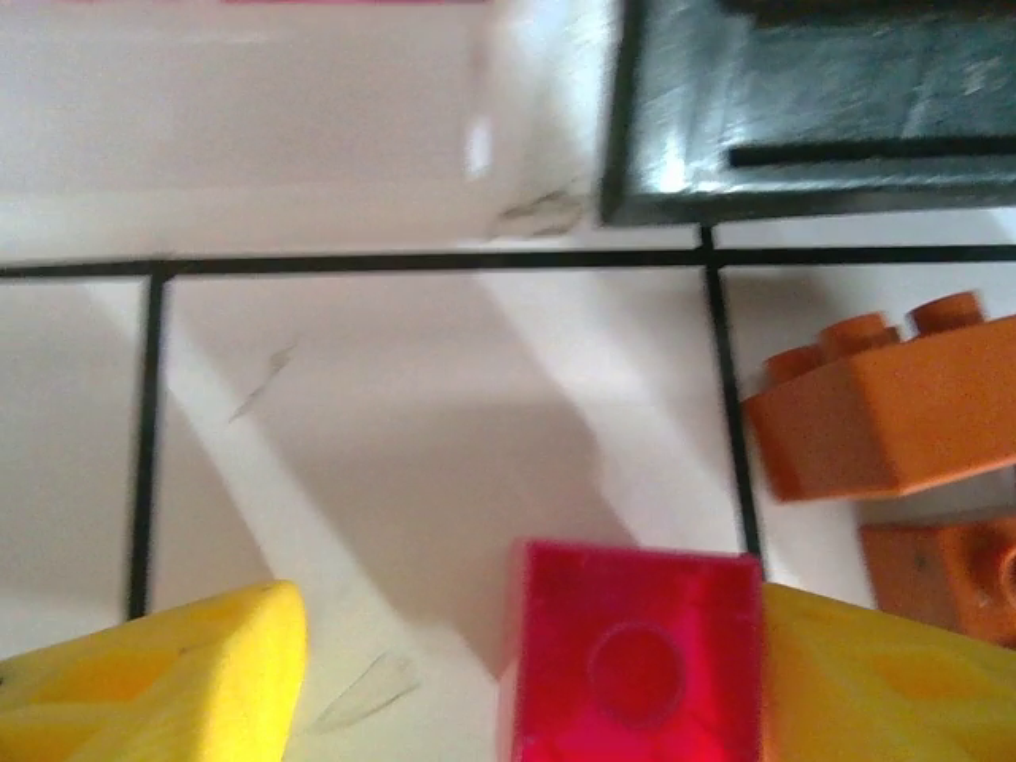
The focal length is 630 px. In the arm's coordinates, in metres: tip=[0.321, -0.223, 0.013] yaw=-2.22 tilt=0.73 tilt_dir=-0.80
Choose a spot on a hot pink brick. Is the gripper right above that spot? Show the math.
Hot pink brick: at (635, 659)
Spot straight below the gripper: (514, 613)
Gap right in the picture ~ 0.014 m
Gap up in the picture ~ -0.004 m
Picture right, in the arm's axes = (cos(yaw), sin(yaw)) = (cos(-2.22), sin(-2.22)) = (-0.605, -0.797)
Picture up, in the arm's axes = (-sin(yaw), cos(yaw)) = (0.797, -0.605)
Move = gap right * picture right + gap up * picture up = 0.014 * (-0.605, -0.797) + (-0.004) * (0.797, -0.605) = (-0.012, -0.009) m
New position = tip + move = (0.321, -0.223) + (-0.012, -0.009) = (0.309, -0.232) m
Distance to move = sqrt((-0.012)**2 + (-0.009)**2) = 0.015 m
Lined up (within 0.02 m)? 0.015 < 0.02, so yes
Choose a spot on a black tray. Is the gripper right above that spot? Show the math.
Black tray: at (794, 97)
Spot straight below the gripper: (514, 613)
Gap right in the picture ~ 0.032 m
Gap up in the picture ~ 0.067 m
Picture right, in the arm's axes = (cos(yaw), sin(yaw)) = (cos(-2.22), sin(-2.22)) = (-0.605, -0.797)
Picture up, in the arm's axes = (-sin(yaw), cos(yaw)) = (0.797, -0.605)
Move = gap right * picture right + gap up * picture up = 0.032 * (-0.605, -0.797) + 0.067 * (0.797, -0.605) = (0.034, -0.066) m
New position = tip + move = (0.321, -0.223) + (0.034, -0.066) = (0.355, -0.289) m
Distance to move = sqrt(0.034**2 + (-0.066)**2) = 0.074 m
Lined up (within 0.02 m)? 0.074 >= 0.02, so no
